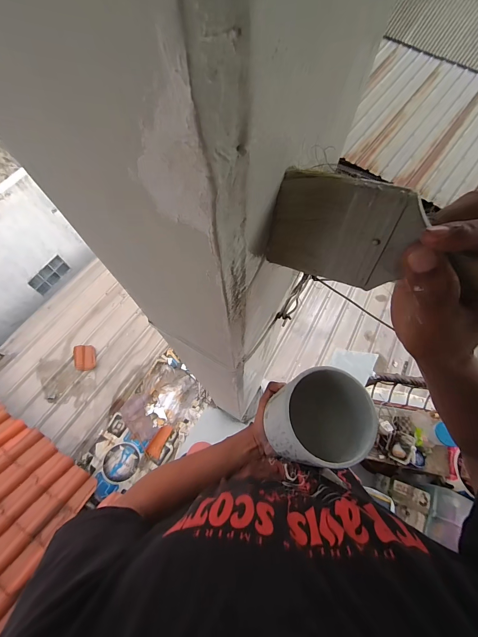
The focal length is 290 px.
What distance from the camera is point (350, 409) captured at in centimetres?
43.0

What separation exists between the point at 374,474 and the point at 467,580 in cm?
230.0

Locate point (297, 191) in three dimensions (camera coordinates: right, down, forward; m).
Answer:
(0.031, -0.068, 0.153)

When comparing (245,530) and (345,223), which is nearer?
(345,223)

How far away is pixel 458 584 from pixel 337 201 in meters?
0.285

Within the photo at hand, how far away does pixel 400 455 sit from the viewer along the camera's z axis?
1835mm

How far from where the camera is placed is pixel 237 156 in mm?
97

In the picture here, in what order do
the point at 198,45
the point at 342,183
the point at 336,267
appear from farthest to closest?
the point at 336,267, the point at 342,183, the point at 198,45

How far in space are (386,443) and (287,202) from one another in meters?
2.144

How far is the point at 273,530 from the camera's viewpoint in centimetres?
27.2

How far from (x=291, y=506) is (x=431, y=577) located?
0.137 meters

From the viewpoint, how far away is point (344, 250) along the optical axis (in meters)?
0.168

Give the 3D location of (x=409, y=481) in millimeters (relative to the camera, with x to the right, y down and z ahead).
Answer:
(1271, 1217, 2149)

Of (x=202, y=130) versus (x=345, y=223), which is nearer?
(x=202, y=130)

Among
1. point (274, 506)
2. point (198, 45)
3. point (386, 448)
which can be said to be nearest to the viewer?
point (198, 45)

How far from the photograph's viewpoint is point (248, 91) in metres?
0.081

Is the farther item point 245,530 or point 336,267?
point 245,530

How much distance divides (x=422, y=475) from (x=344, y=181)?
276.7 centimetres

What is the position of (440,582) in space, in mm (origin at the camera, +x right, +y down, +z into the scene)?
(148, 194, 211)

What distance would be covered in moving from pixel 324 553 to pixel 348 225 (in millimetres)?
268

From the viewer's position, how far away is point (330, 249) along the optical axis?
17.1 centimetres

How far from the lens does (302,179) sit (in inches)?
5.89

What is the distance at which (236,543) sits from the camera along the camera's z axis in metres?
0.252
